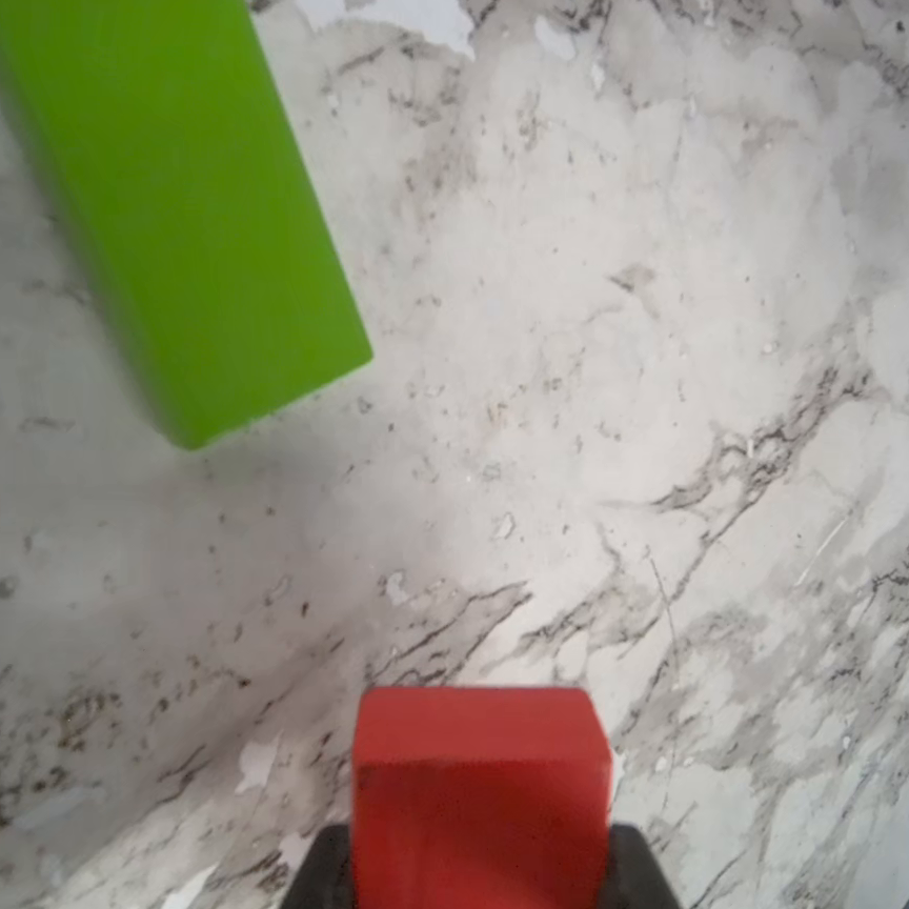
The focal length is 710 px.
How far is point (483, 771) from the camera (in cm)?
7.5
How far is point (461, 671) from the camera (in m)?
0.148
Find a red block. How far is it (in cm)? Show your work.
Pixel: (478, 833)
Edge pixels: (355, 880), (601, 880)
Size in pixels = 601 - 355 = 246 px
Physical size ≈ 2.7 cm
Depth = focal length · physical size / size in pixels = 710 · 2.7 / 246 = 7.8 cm
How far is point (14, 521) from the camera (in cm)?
9.8
